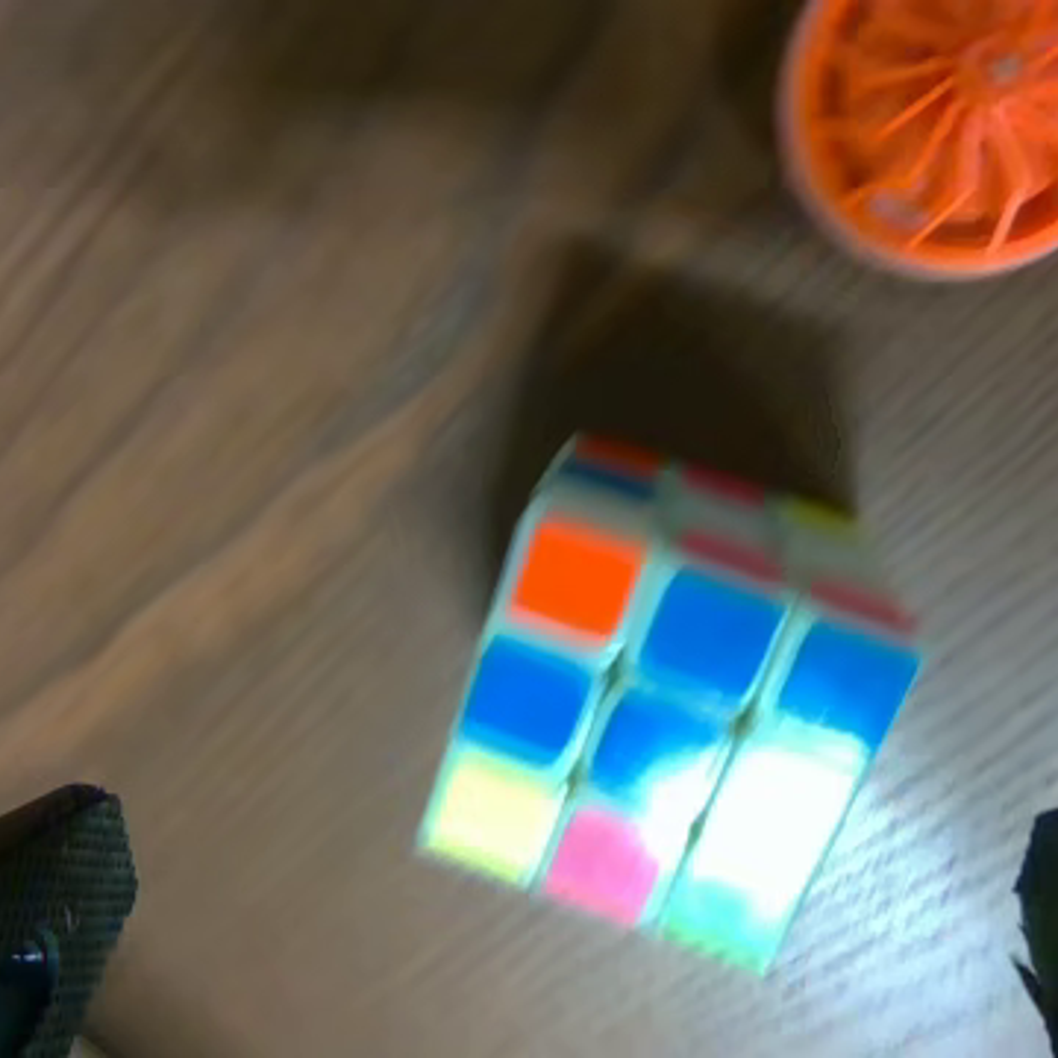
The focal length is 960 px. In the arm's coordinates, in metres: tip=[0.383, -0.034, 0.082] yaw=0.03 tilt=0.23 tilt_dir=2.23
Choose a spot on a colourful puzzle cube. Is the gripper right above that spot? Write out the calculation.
Colourful puzzle cube: pixel (697, 656)
Spot straight below the gripper: (604, 713)
Error right in the picture: about 0.012 m
Error up in the picture: about 0.010 m
Picture right, in the arm's axes = (cos(yaw), sin(yaw)) = (cos(0.03), sin(0.03)) = (1.000, 0.030)
Picture up, in the arm's axes = (-sin(yaw), cos(yaw)) = (-0.030, 1.000)
Move = error right * picture right + error up * picture up = 0.012 * (1.000, 0.030) + 0.010 * (-0.030, 1.000) = (0.012, 0.010) m
Goal = tip + move = (0.383, -0.034) + (0.012, 0.010) = (0.395, -0.024) m
Length of the move = sqrt(0.012^2 + 0.010^2) = 0.016 m
Lined up (within 0.02 m)? 0.016 < 0.02, so yes
